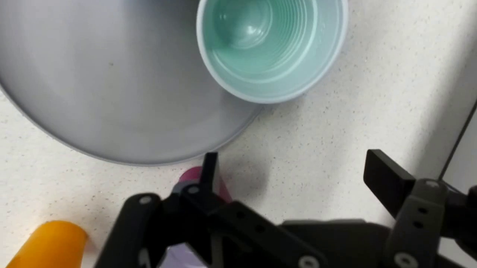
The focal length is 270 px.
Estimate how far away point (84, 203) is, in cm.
31.8
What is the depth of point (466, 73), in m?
0.36
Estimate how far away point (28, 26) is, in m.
0.23
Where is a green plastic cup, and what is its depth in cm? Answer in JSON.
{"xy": [272, 67], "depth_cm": 22.0}
